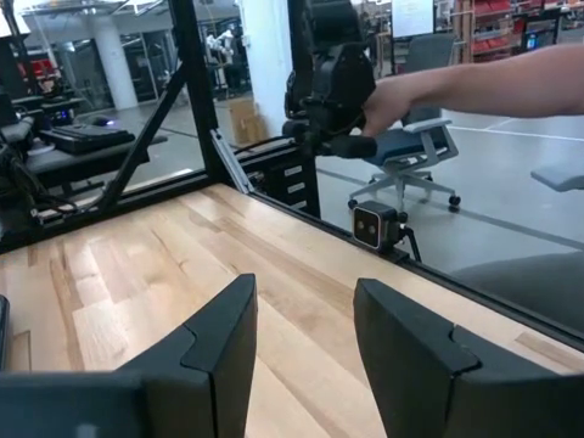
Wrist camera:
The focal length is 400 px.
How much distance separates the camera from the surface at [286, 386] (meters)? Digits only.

0.299

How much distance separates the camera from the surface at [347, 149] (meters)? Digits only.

0.471

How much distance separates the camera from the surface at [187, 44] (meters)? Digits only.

0.701

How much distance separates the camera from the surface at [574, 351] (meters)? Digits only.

0.301

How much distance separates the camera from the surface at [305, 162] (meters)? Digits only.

0.904

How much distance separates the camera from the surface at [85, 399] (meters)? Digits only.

0.034

